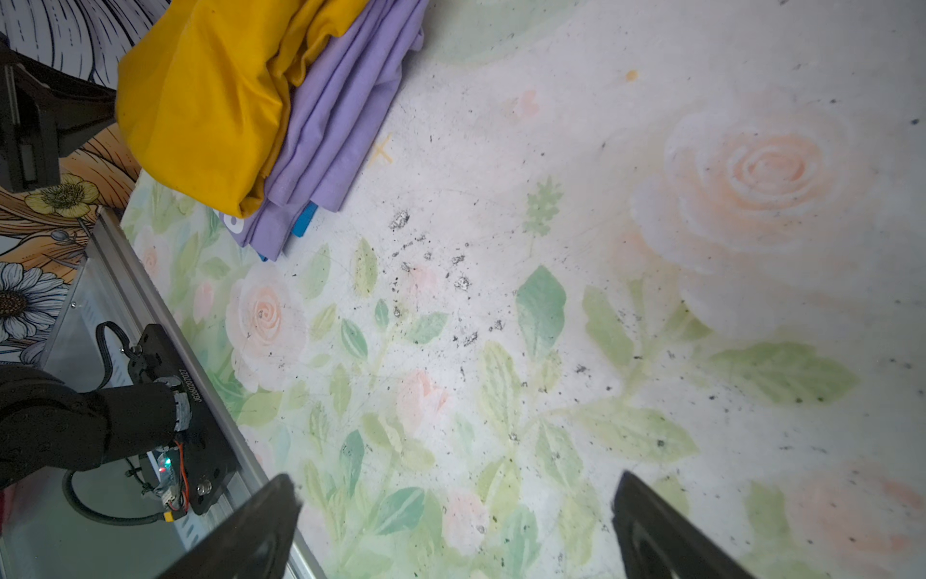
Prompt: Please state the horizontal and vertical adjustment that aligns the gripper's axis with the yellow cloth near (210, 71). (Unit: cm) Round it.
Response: 16 centimeters to the left; 12 centimeters up

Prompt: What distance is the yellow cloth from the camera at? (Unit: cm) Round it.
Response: 22 centimeters

